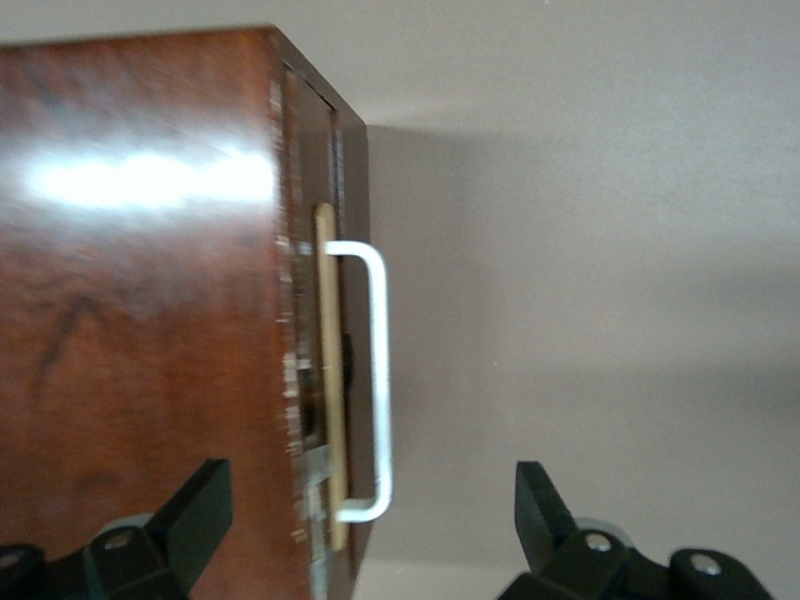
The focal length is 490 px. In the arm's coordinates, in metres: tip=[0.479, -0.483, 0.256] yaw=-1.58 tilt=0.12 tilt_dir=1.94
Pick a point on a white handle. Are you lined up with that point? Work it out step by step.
White handle: at (356, 511)
Spot straight below the gripper: (425, 337)
Error right in the image ≈ -0.029 m
Error up in the image ≈ -0.071 m
Image right, in the arm's axes = (cos(yaw), sin(yaw)) = (cos(-1.58), sin(-1.58)) = (-0.009, -1.000)
Image up, in the arm's axes = (-sin(yaw), cos(yaw)) = (1.000, -0.009)
Move = error right × image right + error up × image up = -0.029 × (-0.009, -1.000) + (-0.071) × (1.000, -0.009) = (-0.071, 0.030) m
New position = tip + move = (0.479, -0.483) + (-0.071, 0.030) = (0.408, -0.453) m
Length of the move = √((-0.071)² + 0.030²) = 0.077 m
Lined up (within 0.02 m)? 0.077 ≥ 0.02, so no
